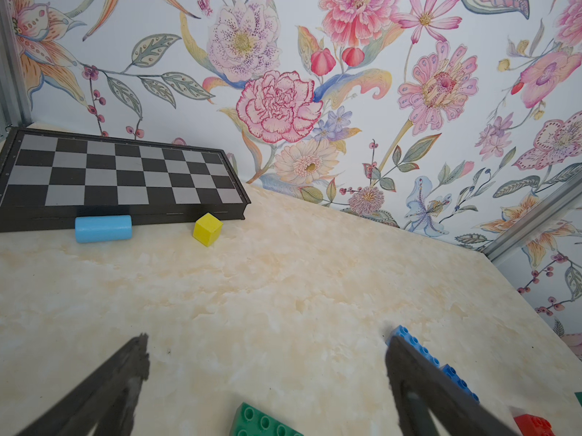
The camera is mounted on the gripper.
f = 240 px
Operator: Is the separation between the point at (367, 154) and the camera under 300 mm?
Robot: Nope.
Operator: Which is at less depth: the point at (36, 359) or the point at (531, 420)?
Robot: The point at (36, 359).
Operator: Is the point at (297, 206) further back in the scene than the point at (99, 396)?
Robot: Yep.
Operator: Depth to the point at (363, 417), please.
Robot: 281 mm.
